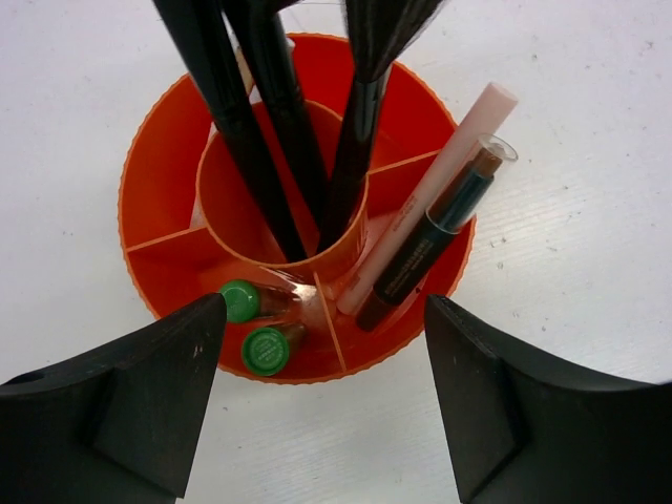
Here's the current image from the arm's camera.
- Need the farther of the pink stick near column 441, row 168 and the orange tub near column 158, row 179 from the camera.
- The farther one is the orange tub.
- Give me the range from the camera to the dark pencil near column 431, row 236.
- Approximately 15.9 cm.
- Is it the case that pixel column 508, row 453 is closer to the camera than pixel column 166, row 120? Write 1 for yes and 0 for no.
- 1
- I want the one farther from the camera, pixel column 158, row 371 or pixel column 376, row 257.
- Pixel column 376, row 257 is further away.
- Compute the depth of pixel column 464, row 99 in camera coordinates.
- Around 26.7 cm.
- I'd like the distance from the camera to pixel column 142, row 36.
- It's roughly 28.5 cm from the lens.
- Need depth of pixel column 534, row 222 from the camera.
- Around 25.4 cm.
